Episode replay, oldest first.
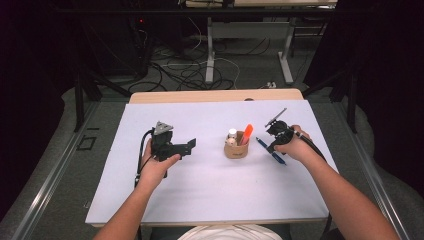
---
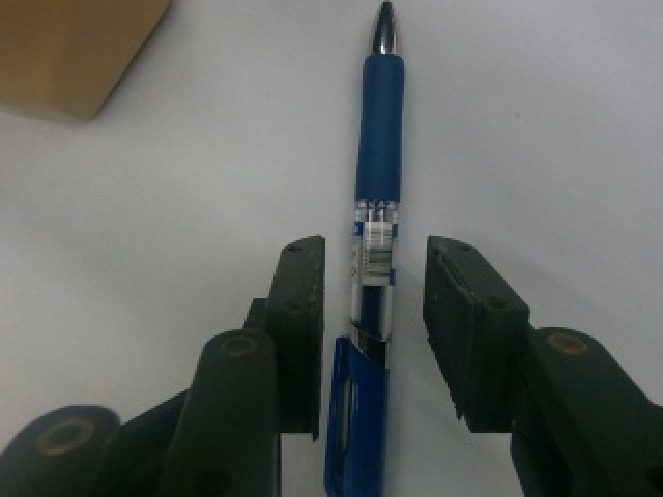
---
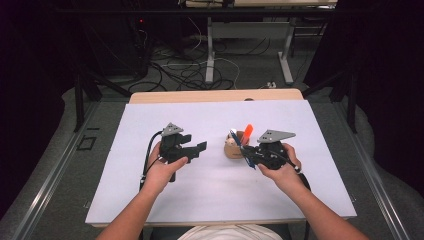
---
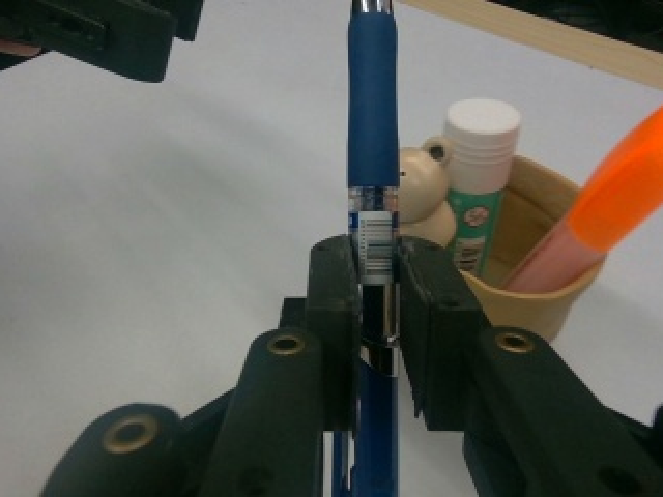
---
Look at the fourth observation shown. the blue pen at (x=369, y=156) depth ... 0.085 m.
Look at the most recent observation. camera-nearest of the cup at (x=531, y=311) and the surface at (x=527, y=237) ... The cup at (x=531, y=311).
